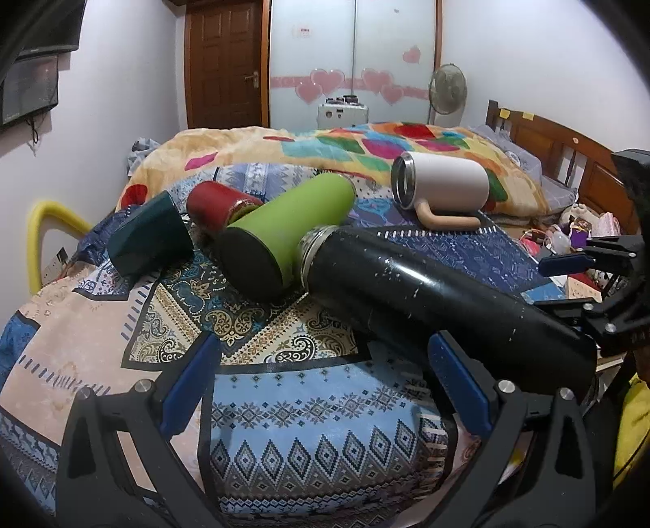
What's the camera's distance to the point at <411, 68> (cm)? About 162.3 cm.
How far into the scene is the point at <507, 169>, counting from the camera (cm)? 77.3 cm, roughly.
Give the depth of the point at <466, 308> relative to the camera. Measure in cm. I'd estimate 11.0 cm.
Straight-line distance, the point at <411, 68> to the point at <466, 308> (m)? Around 2.401 m, point to point.
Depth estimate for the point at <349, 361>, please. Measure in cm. Its depth is about 15.1 cm.
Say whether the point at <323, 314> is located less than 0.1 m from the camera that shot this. No
